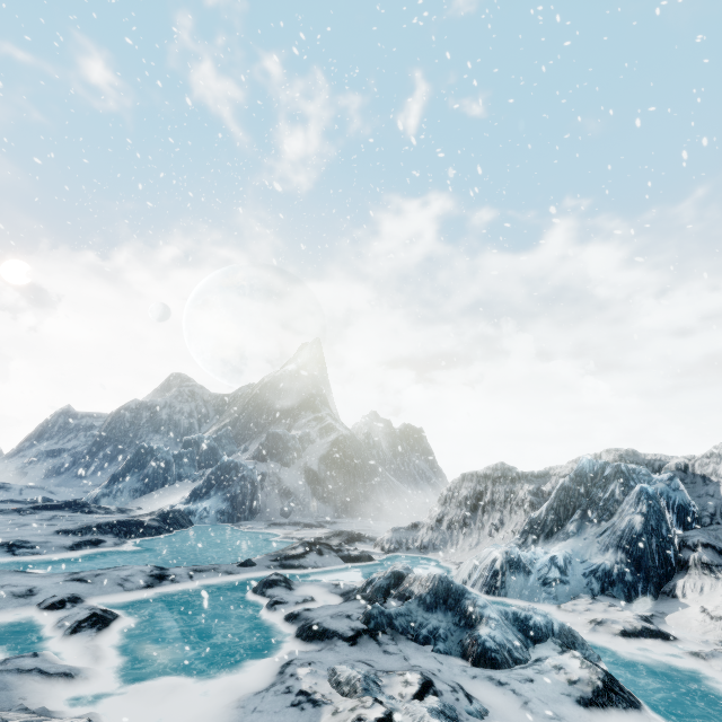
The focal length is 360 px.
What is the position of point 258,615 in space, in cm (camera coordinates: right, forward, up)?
(-264, 934, -658)

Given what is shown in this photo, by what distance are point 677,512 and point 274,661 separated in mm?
15718

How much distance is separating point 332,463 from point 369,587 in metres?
35.4

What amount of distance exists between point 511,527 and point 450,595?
12766 millimetres

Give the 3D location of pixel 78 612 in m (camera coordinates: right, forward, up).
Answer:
(-6.57, 8.40, -5.84)

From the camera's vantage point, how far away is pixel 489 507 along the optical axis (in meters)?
21.1

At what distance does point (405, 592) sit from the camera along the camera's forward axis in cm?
878

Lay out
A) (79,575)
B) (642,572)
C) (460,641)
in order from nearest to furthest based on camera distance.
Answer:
(460,641), (79,575), (642,572)

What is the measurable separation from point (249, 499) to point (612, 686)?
3447 cm

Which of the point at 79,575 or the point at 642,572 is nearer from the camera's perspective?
the point at 79,575

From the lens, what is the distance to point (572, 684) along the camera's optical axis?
19.4ft

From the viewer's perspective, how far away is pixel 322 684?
5586mm

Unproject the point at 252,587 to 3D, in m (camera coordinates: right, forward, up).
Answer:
(-3.57, 11.83, -7.41)

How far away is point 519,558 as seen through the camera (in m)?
12.6

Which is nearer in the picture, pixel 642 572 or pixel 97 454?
pixel 642 572

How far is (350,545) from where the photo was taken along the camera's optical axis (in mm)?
21391

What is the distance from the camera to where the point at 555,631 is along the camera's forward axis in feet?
24.7

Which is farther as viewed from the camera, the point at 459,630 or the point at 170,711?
the point at 459,630

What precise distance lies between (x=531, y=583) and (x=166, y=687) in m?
11.1

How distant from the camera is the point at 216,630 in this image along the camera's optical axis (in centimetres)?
873

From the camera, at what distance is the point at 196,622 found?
30.0ft

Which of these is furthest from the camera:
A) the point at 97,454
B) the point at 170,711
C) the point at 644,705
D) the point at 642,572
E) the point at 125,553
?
the point at 97,454

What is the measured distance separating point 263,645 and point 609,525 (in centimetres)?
1392
